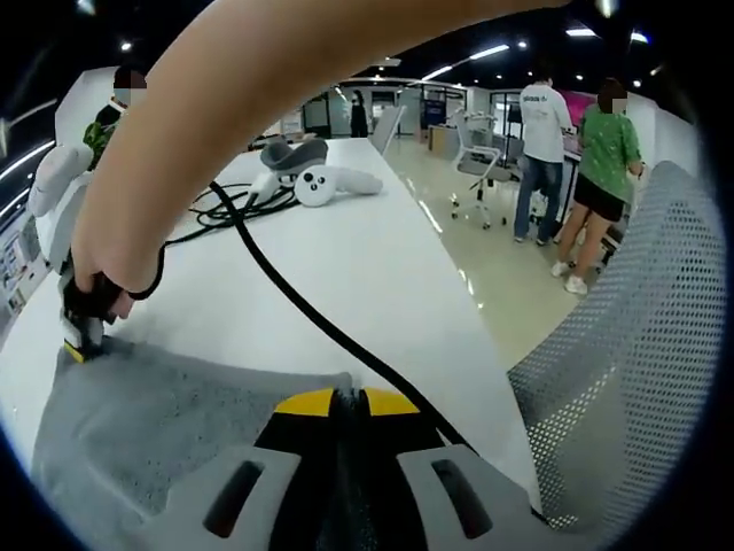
Operator: Tell me: the surface at (546, 281) or the surface at (320, 170), which is nearer the camera? Reply in plain English.
Robot: Of the surface at (546, 281) and the surface at (320, 170), nearest the camera position is the surface at (320, 170).
Operator: Tell me how far into the scene the surface at (274, 313) sits, measured from the camera. Reply in plain English.
Robot: From where the picture was taken, the surface at (274, 313) is about 0.179 m away.
Operator: Which one's further back, the surface at (334, 161) or the surface at (468, 403)? Reply in plain English.
Robot: Comparing the surface at (334, 161) with the surface at (468, 403), the object at greater depth is the surface at (334, 161).
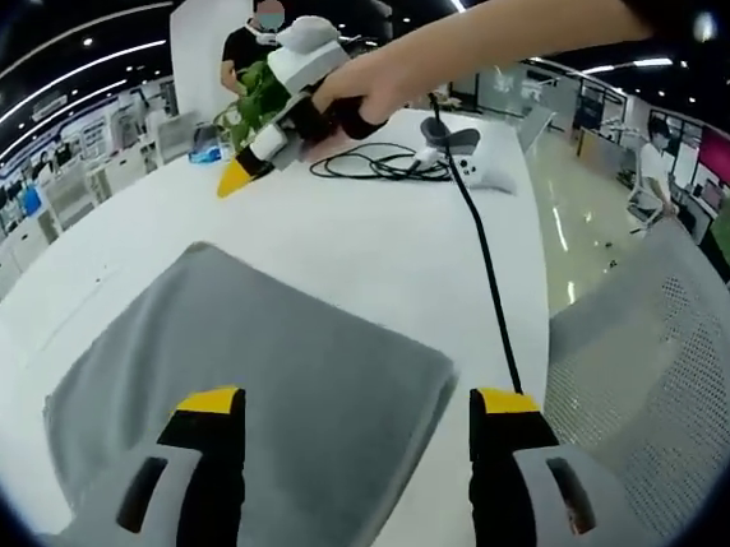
Operator: Tell me: the surface at (295, 472) or the surface at (497, 402), which is nearer the camera? Reply in plain English.
Robot: Of the surface at (295, 472) and the surface at (497, 402), nearest the camera position is the surface at (497, 402).
Operator: Tell me how far into the scene the surface at (416, 423) sits, measured from the camera. Reply in plain English.
Robot: From where the picture was taken, the surface at (416, 423) is about 0.172 m away.
Operator: Which one's further back, the surface at (600, 272) or the surface at (384, 78)? Reply in plain English.
Robot: Comparing the surface at (600, 272) with the surface at (384, 78), the object at greater depth is the surface at (600, 272).
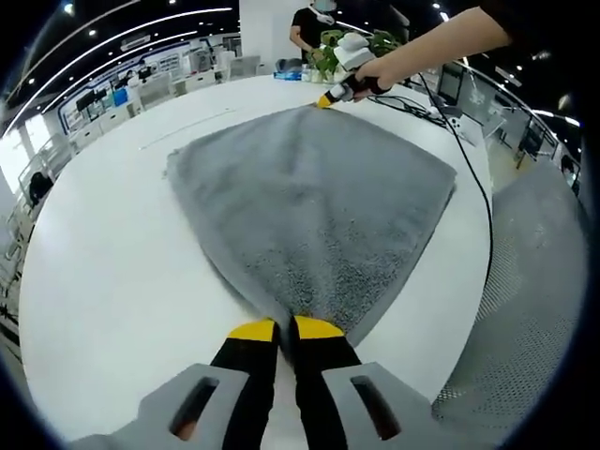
Operator: Tell me: the surface at (227, 358) or the surface at (409, 182), which is nearer the camera? Reply in plain English.
Robot: Of the surface at (227, 358) and the surface at (409, 182), nearest the camera position is the surface at (227, 358).
Operator: Tell me how far into the scene the surface at (277, 110) sits, measured from the camera. Reply in plain English.
Robot: From where the picture was taken, the surface at (277, 110) is about 0.397 m away.
Operator: Which one's further back, the surface at (244, 241) or the surface at (322, 180)? Reply in plain English.
Robot: Comparing the surface at (244, 241) with the surface at (322, 180), the object at greater depth is the surface at (322, 180).
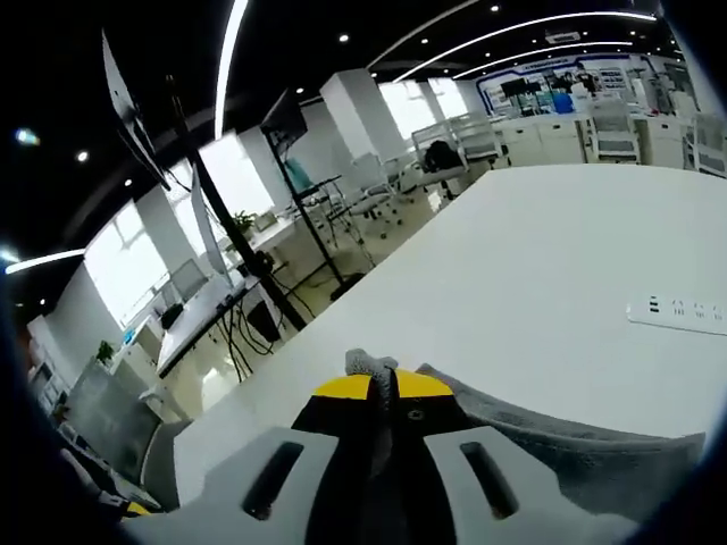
Operator: Tell me: the surface at (437, 98) or the surface at (390, 131), which is nearer the camera? Reply in plain English.
Robot: Of the surface at (437, 98) and the surface at (390, 131), nearest the camera position is the surface at (390, 131).
Operator: Tell me how far into the scene the surface at (440, 310) sits, measured from the camera. Reply in plain English.
Robot: From where the picture was taken, the surface at (440, 310) is about 0.314 m away.
Operator: Which one's further back, the surface at (414, 122) or the surface at (258, 305)? Reply in plain English.
Robot: Comparing the surface at (414, 122) with the surface at (258, 305), the object at greater depth is the surface at (414, 122).
